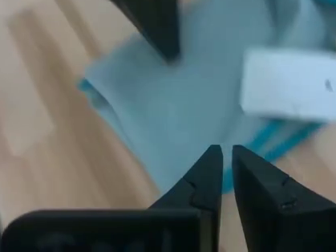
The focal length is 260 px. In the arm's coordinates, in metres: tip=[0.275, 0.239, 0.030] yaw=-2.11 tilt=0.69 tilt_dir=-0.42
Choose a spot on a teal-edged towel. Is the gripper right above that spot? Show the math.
Teal-edged towel: pixel (184, 99)
Where the gripper would land: (228, 164)
Offset right in the picture: about -0.026 m
Offset up in the picture: about 0.042 m
Picture right, in the arm's axes = (cos(yaw), sin(yaw)) = (cos(-2.11), sin(-2.11)) = (-0.513, -0.858)
Picture up, in the arm's axes = (-sin(yaw), cos(yaw)) = (0.858, -0.513)
Move = offset right * picture right + offset up * picture up = -0.026 * (-0.513, -0.858) + 0.042 * (0.858, -0.513) = (0.049, 0.001) m
Goal = tip + move = (0.275, 0.239) + (0.049, 0.001) = (0.324, 0.240) m
Length of the move = sqrt(0.049^2 + 0.001^2) = 0.049 m
Lined up (within 0.02 m)? 0.049 >= 0.02, so no
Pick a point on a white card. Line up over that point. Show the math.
White card: pixel (292, 84)
Where the gripper would land: (228, 164)
Offset right in the picture: about 0.035 m
Offset up in the picture: about 0.037 m
Picture right, in the arm's axes = (cos(yaw), sin(yaw)) = (cos(-2.11), sin(-2.11)) = (-0.513, -0.858)
Picture up, in the arm's axes = (-sin(yaw), cos(yaw)) = (0.858, -0.513)
Move = offset right * picture right + offset up * picture up = 0.035 * (-0.513, -0.858) + 0.037 * (0.858, -0.513) = (0.014, -0.049) m
Goal = tip + move = (0.275, 0.239) + (0.014, -0.049) = (0.289, 0.190) m
Length of the move = sqrt(0.014^2 + (-0.049)^2) = 0.051 m
Lined up before the move (within 0.02 m)? 0.051 >= 0.02, so no
